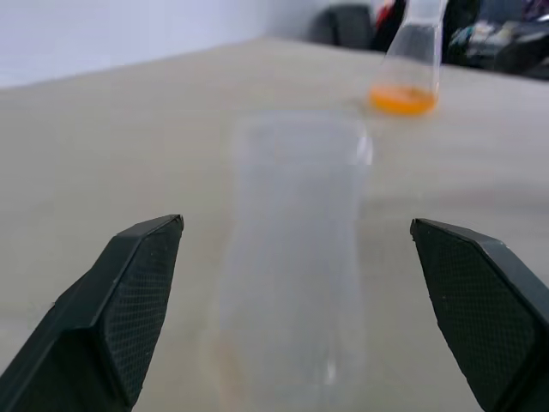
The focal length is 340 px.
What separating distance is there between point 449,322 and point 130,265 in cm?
7.4

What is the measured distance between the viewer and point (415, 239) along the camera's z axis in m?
0.102

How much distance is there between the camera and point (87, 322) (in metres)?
0.055

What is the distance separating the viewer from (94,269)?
65mm

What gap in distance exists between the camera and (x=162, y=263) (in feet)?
0.278

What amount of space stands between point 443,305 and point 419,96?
40.7cm

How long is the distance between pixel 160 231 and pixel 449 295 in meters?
0.072

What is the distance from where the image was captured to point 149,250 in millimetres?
76

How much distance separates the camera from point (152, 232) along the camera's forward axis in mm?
78

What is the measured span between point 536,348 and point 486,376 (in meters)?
0.015

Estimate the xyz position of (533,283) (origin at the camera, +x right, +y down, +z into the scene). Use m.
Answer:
(0.049, 0.014, 0.063)

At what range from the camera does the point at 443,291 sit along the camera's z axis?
0.277ft

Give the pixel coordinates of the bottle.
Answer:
[292, 257]

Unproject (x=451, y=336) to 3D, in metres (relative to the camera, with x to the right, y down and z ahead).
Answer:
(0.042, 0.031, 0.080)

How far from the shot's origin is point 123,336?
0.063 metres
